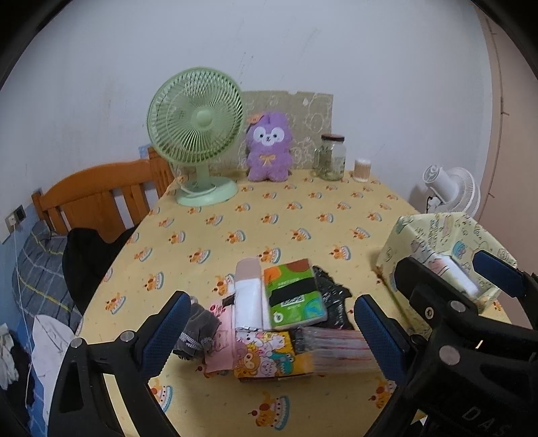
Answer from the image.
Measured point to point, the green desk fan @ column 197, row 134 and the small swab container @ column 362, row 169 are 50.1 cm apart.
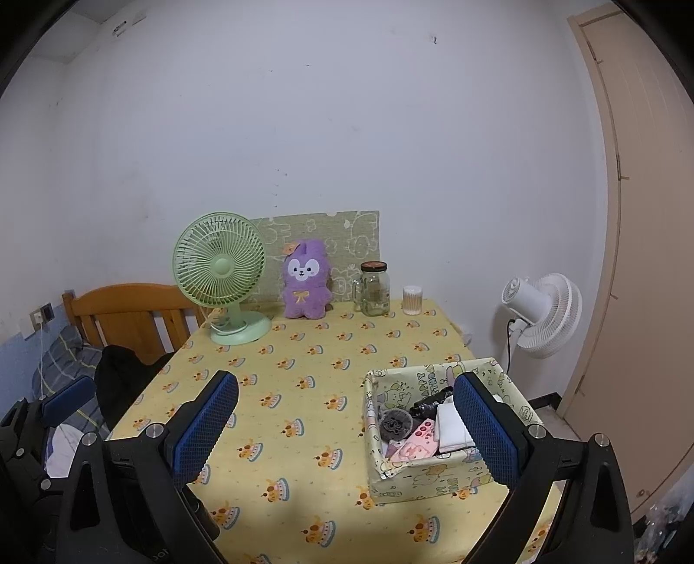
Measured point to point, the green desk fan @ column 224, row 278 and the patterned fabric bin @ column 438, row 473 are 52.1 cm apart.
